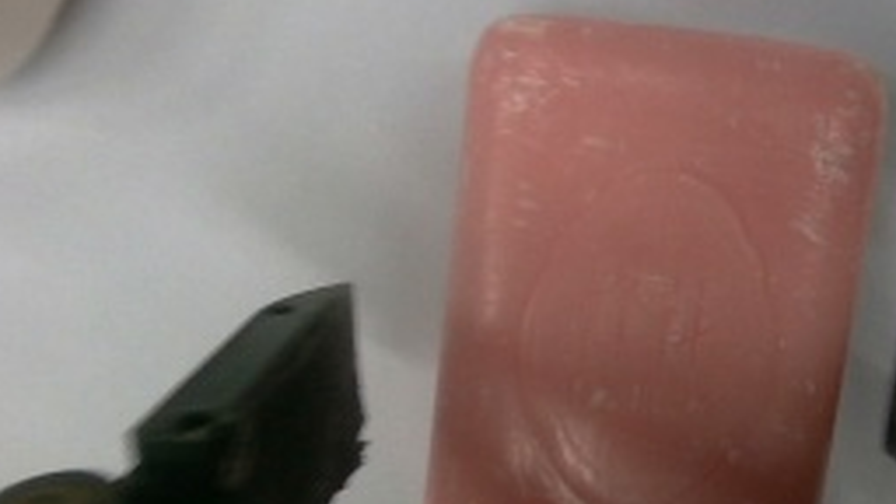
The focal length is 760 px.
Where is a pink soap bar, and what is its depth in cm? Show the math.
Position in the image: (677, 145)
Edge pixels: (451, 301), (844, 344)
Size in pixels = √((844 - 451)² + (344 - 301)²) = 395 px
Actual size ≈ 5.0 cm
Depth = focal length × actual size / size in pixels = 760 × 5.0 / 395 = 9.6 cm
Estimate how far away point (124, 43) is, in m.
0.122
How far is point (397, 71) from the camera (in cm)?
12.1
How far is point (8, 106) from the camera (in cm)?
12.4
